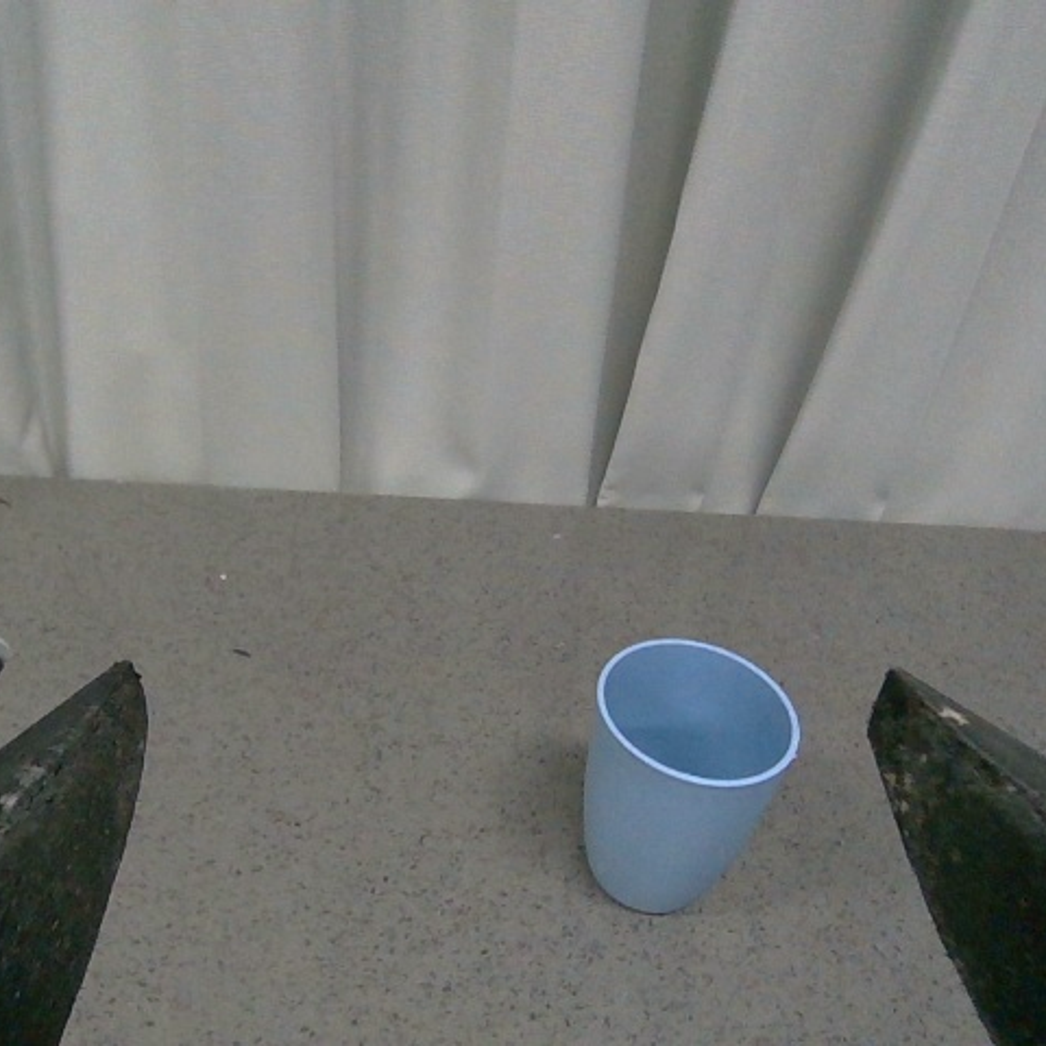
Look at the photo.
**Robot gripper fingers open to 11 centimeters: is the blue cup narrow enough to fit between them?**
yes

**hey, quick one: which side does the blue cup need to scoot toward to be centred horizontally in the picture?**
left

